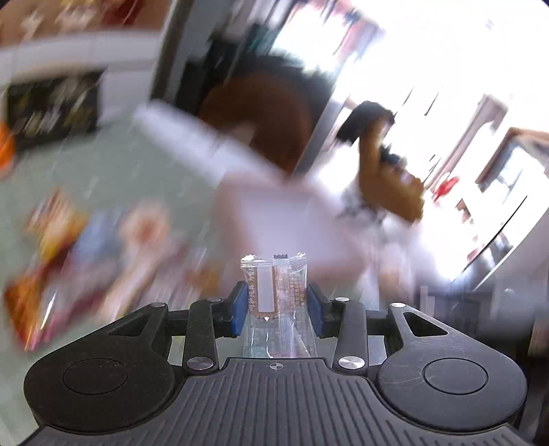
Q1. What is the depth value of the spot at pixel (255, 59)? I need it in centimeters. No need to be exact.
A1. approximately 192 centimeters

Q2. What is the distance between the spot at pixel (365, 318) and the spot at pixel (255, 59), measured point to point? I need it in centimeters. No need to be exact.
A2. approximately 238 centimeters

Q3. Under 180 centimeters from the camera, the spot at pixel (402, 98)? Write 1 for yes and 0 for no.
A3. 0

